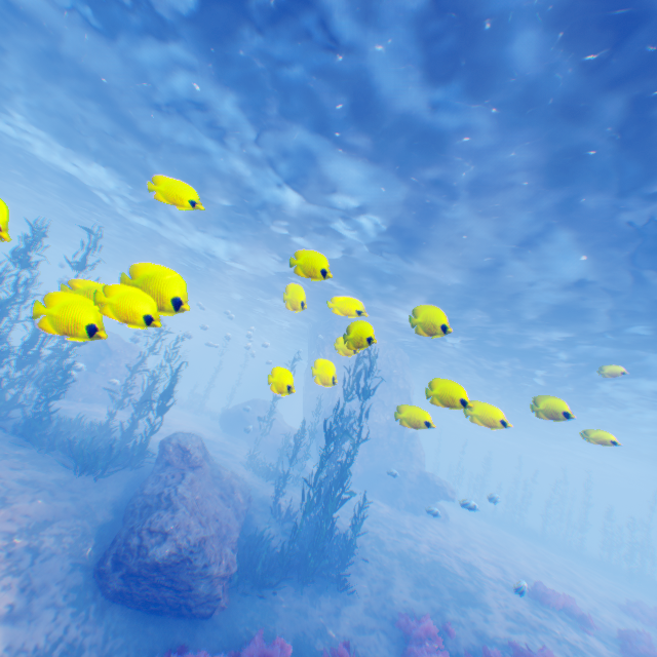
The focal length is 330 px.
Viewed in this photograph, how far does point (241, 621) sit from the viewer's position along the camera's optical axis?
29.3 ft

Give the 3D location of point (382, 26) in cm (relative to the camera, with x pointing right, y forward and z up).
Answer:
(121, 740, 681)

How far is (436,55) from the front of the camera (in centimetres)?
758

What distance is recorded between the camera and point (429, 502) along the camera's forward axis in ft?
79.6

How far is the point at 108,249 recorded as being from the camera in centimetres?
3553

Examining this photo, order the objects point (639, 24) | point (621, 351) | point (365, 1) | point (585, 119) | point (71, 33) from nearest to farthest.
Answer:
1. point (639, 24)
2. point (365, 1)
3. point (585, 119)
4. point (71, 33)
5. point (621, 351)

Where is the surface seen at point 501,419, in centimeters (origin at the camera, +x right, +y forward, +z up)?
(303, 575, -159)

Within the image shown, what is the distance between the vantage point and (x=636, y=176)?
854cm

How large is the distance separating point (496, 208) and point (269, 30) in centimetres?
853

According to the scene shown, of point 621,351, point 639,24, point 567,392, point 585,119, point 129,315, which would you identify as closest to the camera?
point 129,315

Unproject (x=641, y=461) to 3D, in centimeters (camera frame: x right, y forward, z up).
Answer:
(3979, 4181, -1692)

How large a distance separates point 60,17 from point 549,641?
25.7 meters

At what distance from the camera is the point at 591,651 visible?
452 inches

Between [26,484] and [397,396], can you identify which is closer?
[26,484]

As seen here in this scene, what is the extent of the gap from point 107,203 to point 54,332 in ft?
82.8

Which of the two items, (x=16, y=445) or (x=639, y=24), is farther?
(x=16, y=445)

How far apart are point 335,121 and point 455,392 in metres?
9.37

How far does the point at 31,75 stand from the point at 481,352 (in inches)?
1138

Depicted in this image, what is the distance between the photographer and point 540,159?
29.7 ft

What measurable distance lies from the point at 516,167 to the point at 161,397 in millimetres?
14683

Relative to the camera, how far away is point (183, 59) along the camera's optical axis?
32.8 ft

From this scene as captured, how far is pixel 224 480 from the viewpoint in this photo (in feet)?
43.0

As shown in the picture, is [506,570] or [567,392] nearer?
[506,570]
